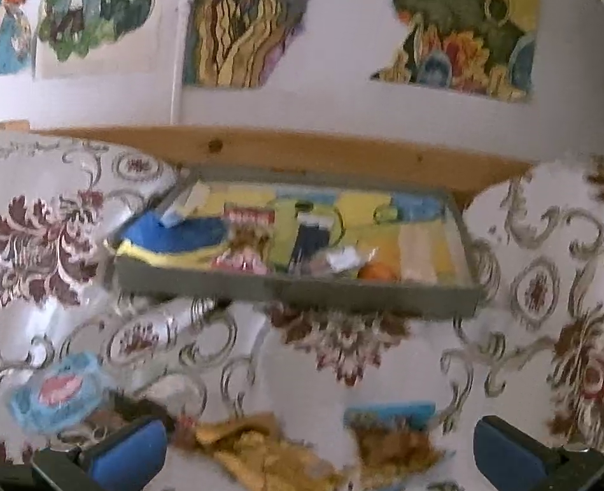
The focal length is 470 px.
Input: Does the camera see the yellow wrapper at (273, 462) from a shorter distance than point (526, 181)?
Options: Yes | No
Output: Yes
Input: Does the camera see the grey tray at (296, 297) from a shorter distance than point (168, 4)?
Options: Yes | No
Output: Yes
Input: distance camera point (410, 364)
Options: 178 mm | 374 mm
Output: 374 mm
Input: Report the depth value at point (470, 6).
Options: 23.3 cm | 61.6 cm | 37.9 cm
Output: 61.6 cm
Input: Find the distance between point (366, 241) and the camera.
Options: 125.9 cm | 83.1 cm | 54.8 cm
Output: 54.8 cm
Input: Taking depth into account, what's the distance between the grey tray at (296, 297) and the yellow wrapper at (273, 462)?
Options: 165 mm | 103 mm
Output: 165 mm
